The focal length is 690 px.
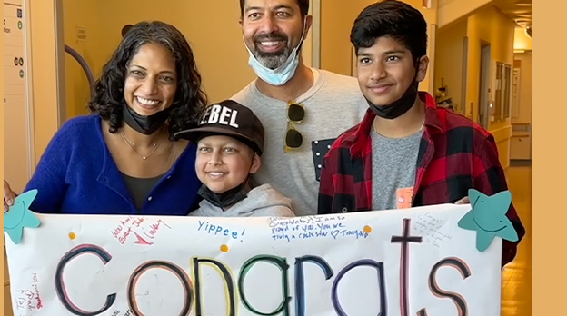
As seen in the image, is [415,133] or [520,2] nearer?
[415,133]

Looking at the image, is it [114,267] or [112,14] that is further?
[112,14]

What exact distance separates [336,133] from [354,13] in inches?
141

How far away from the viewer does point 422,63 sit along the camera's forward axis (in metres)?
1.89

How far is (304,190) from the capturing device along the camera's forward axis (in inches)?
83.9

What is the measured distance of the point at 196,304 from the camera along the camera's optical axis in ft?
5.87

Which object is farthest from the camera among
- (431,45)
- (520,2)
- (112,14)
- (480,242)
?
(520,2)

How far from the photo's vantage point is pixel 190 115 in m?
2.10

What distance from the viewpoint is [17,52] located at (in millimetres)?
3106

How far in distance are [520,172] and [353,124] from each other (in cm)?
1215

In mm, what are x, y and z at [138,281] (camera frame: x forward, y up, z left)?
(1797, -322, 379)

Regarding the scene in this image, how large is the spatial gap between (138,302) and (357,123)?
2.82ft

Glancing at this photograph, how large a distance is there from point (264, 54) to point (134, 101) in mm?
426

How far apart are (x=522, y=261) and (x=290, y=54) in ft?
16.4

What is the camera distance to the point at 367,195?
1.89 meters

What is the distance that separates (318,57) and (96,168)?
2.60 metres

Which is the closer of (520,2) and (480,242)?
(480,242)

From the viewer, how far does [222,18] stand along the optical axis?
4.57 metres

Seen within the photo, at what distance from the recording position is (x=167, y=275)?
1.79 metres

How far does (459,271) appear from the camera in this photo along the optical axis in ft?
5.69

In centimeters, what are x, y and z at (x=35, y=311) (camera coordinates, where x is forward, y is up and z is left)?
(182, -41, 66)

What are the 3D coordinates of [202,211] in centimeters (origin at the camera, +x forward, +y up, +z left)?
(208, -16, 25)

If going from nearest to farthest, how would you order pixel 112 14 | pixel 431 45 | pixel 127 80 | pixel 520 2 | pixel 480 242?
pixel 480 242
pixel 127 80
pixel 112 14
pixel 431 45
pixel 520 2
